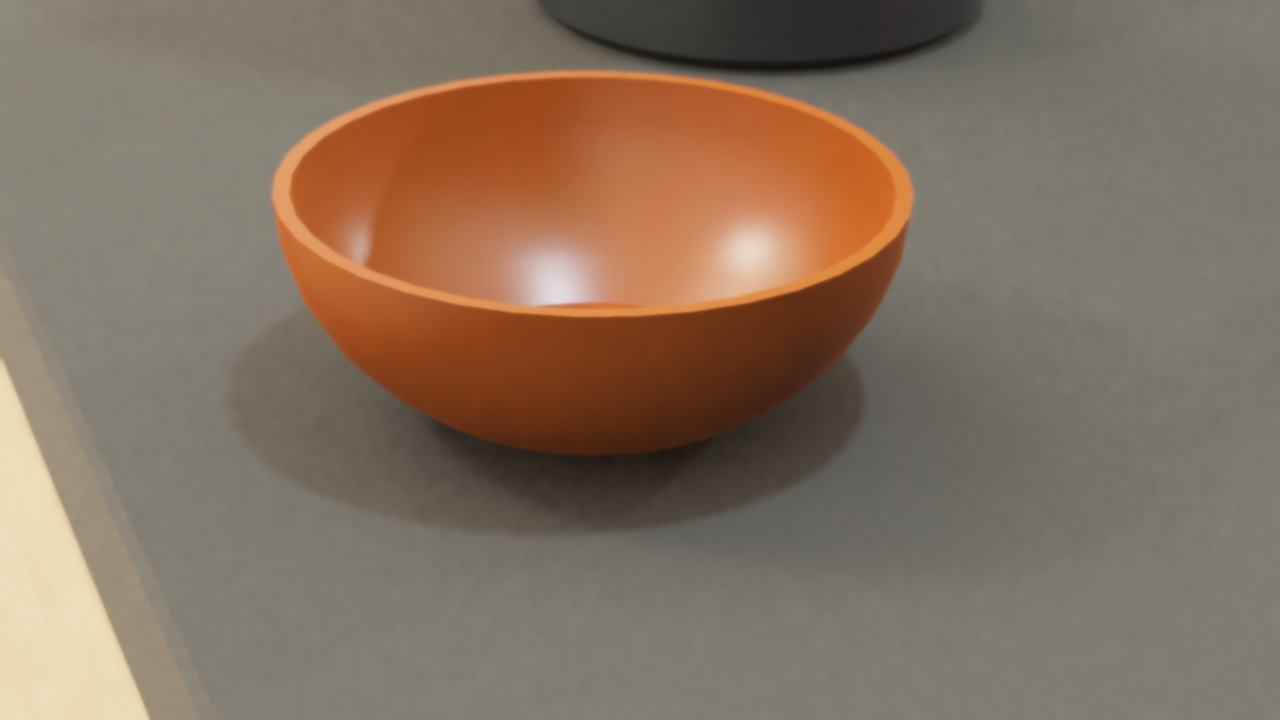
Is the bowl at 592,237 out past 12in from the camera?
yes
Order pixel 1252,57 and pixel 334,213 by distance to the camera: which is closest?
pixel 334,213
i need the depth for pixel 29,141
about 29.8in
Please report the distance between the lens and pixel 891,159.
about 25.3in
